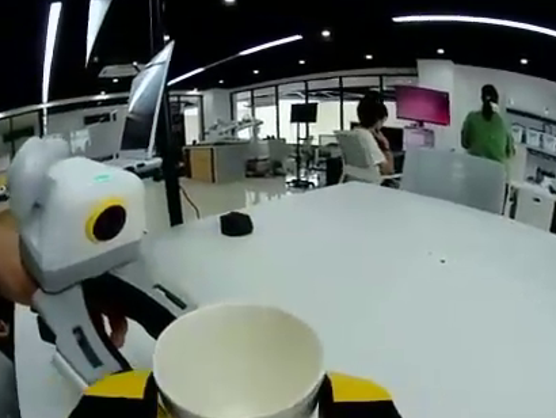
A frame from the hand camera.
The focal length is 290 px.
Prompt: Could you estimate how far point (65, 128) is from the camera? [meters] Digits only.
Response: 4.585

Prompt: Work out whether point (176, 231) or point (41, 33) is the more distant one.
Response: point (41, 33)

Prompt: How much further from the camera does point (269, 173) appear to be than point (294, 353)? [meters] Digits only.
Response: 5.423

Prompt: Distance from point (88, 338) to point (65, 128)? [meters] Digits only.
Response: 6.426

Prompt: Compute the depth of point (457, 325) in camera coordinates. [meters] Digits only.
Response: 0.282

Prompt: How far away from the viewer does point (88, 338) sit? [meters] Digits only.
Response: 0.117

